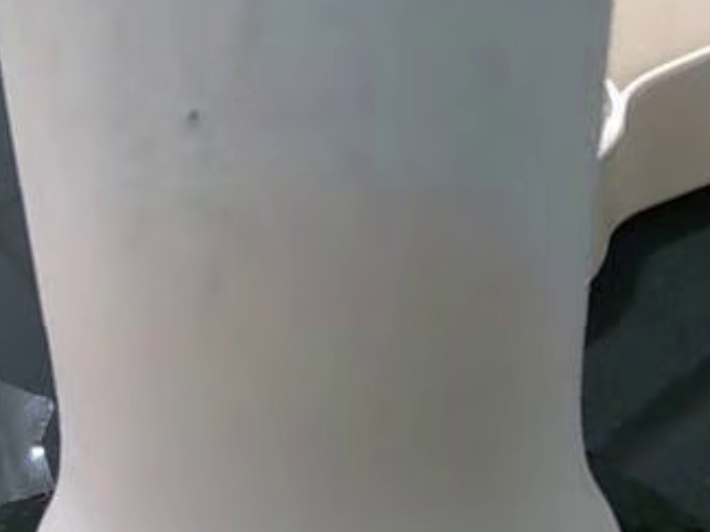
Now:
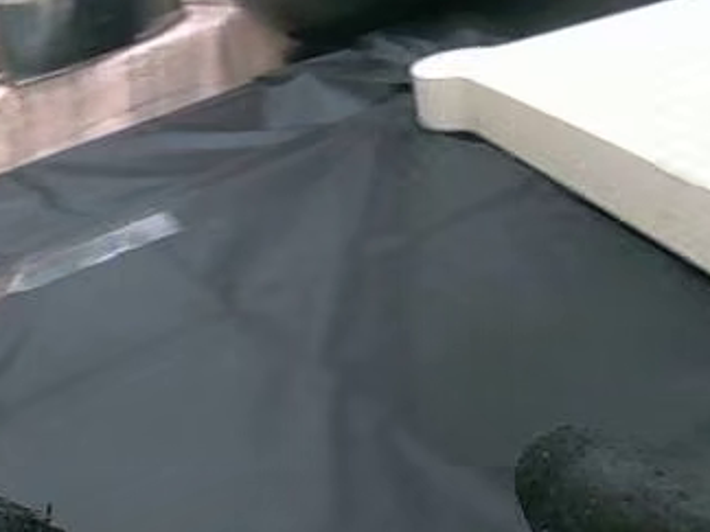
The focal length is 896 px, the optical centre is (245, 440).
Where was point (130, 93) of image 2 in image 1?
out of view
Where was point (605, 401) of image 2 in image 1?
hidden
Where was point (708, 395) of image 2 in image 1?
hidden
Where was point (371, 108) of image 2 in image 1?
out of view
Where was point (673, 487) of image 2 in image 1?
on the gripper
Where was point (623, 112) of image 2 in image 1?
out of view
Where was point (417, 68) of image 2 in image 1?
out of view
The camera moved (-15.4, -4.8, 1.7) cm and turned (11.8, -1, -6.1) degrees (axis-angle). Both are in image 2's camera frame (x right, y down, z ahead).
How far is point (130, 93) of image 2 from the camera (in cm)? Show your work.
Match in image 1: out of view, so can't triangulate
Depth by eye ≈ 98.2 cm
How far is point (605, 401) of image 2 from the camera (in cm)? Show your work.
Match in image 1: hidden, so can't triangulate
Depth by eye ≈ 30.8 cm
